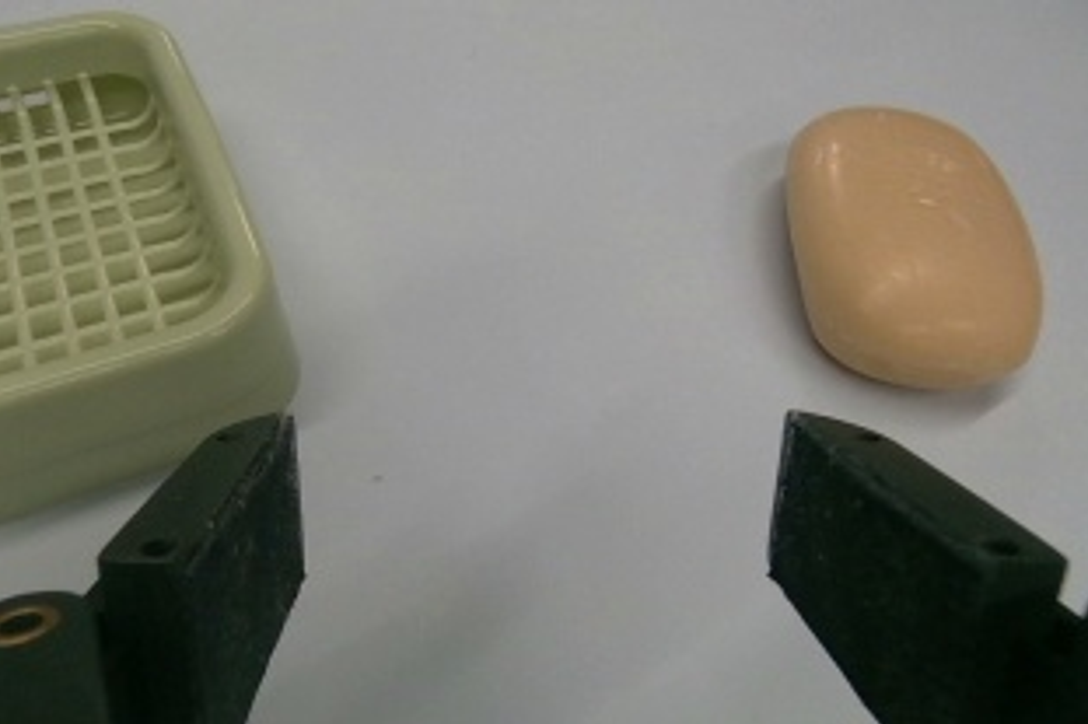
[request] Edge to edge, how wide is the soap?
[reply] Somewhere near 5.5 centimeters.
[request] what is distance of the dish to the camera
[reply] Looks like 17.1 centimeters.
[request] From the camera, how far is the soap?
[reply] 17.6 centimeters.
